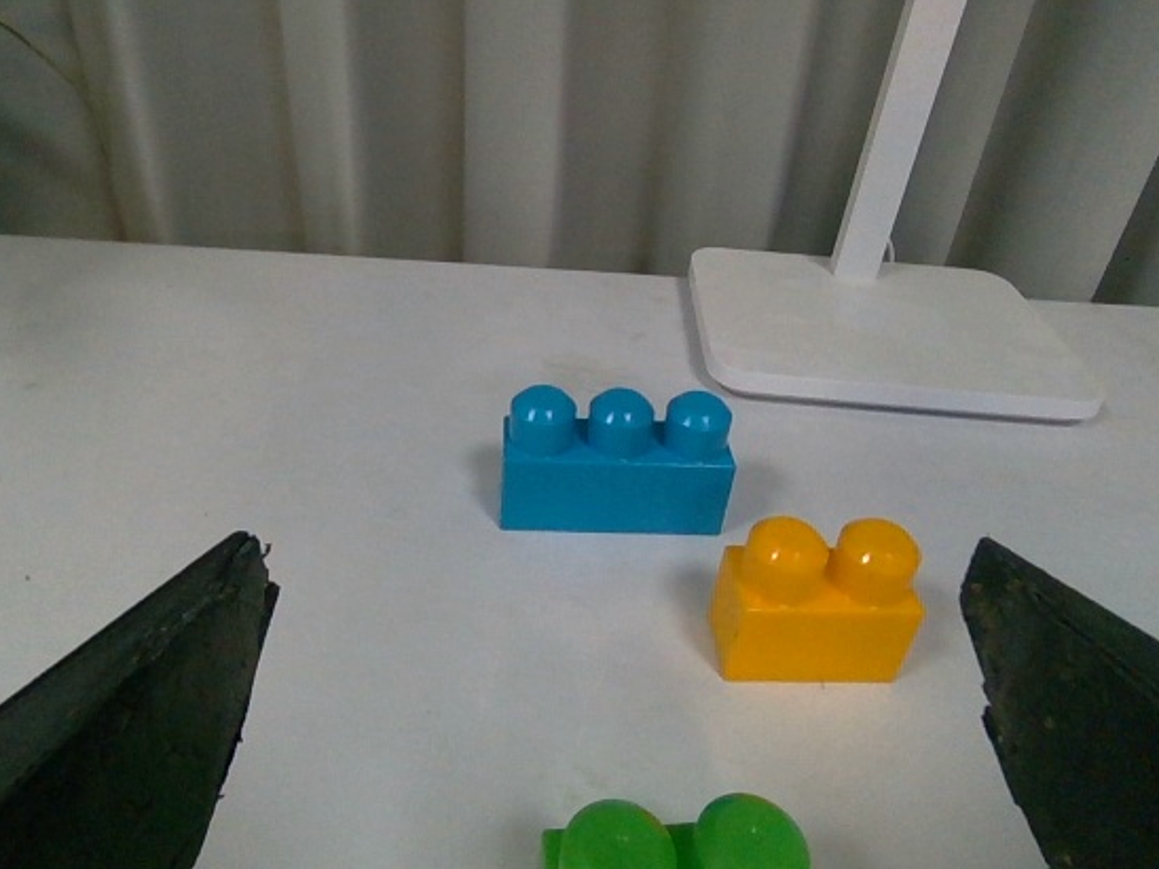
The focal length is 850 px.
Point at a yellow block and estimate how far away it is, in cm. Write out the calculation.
Pixel: (808, 609)
Endpoints: (713, 599), (918, 599)
Apparent size = 918 - 713 = 205 px
Physical size ≈ 6.9 cm
Depth = focal length * physical size / apparent size = 850 * 6.9 / 205 = 28.6 cm
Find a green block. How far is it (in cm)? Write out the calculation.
Pixel: (616, 857)
Endpoints: (544, 848), (806, 848)
Apparent size = 806 - 544 = 262 px
Physical size ≈ 6.4 cm
Depth = focal length * physical size / apparent size = 850 * 6.4 / 262 = 20.8 cm
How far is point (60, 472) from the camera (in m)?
0.382
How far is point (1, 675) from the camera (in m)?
0.291
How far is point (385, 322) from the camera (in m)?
0.511
